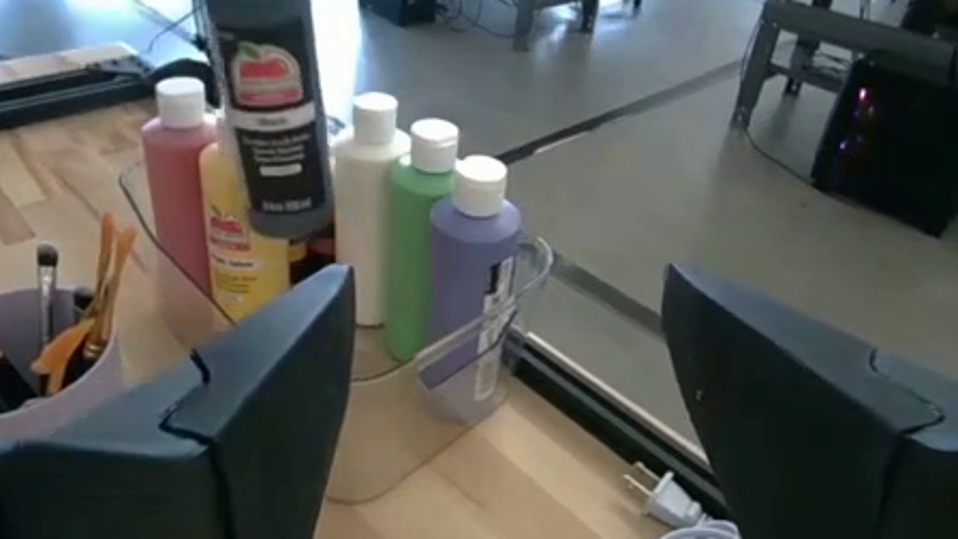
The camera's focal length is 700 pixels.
The distance between the lens and the black paint bottle at [268, 103] is 0.318 meters.
The TCP must translate sideways to align with the black paint bottle at [268, 103], by 0.099 meters left.
